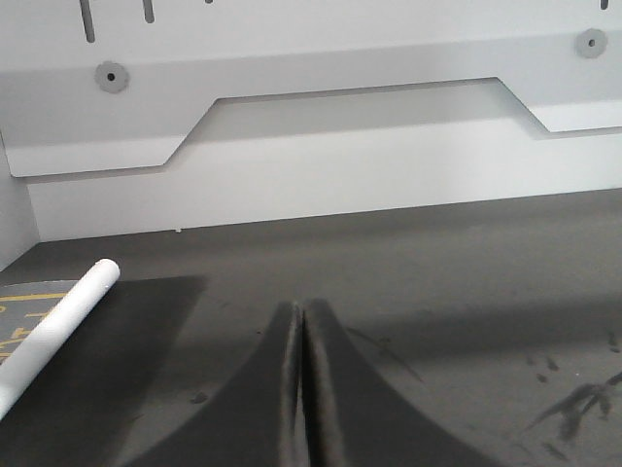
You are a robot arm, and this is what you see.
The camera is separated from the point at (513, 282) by 605 millimetres.
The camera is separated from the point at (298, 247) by 775 millimetres.
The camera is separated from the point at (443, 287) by 603 millimetres.
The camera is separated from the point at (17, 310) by 611 millimetres.
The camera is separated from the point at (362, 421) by 68 millimetres.
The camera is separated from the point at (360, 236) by 808 millimetres.
